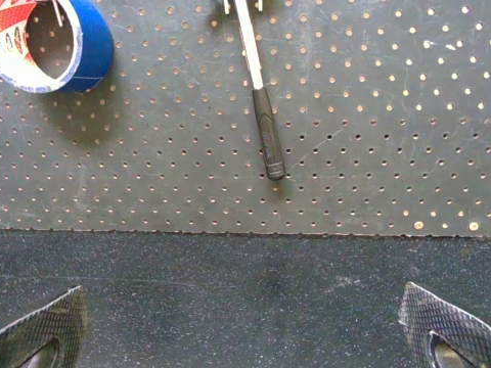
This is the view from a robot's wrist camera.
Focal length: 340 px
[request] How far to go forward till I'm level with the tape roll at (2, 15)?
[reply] 23 centimetres ahead.
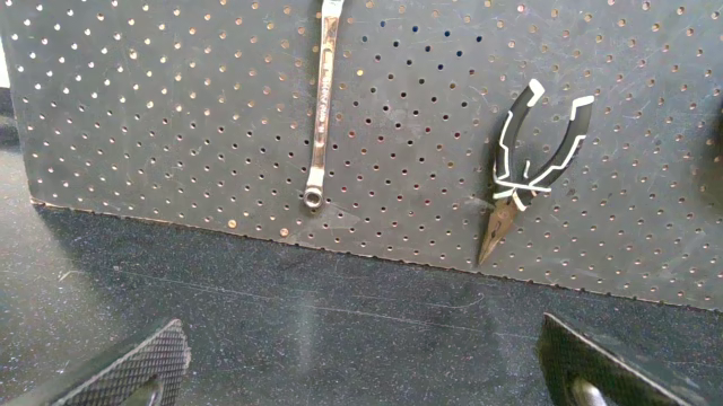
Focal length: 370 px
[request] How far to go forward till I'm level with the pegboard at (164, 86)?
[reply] 25 centimetres ahead.
